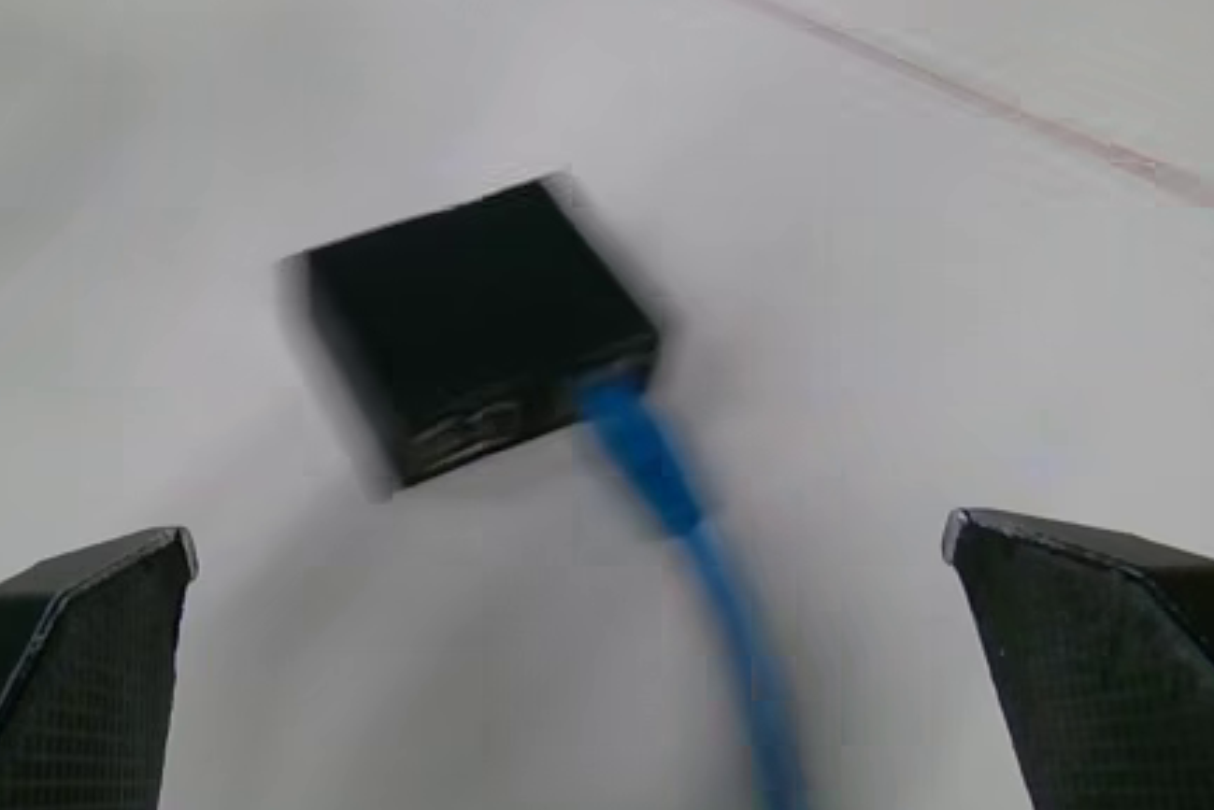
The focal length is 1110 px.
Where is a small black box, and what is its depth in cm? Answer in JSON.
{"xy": [461, 318], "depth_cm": 19.0}
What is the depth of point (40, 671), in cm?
7.0
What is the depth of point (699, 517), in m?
0.18
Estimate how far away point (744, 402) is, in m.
0.20
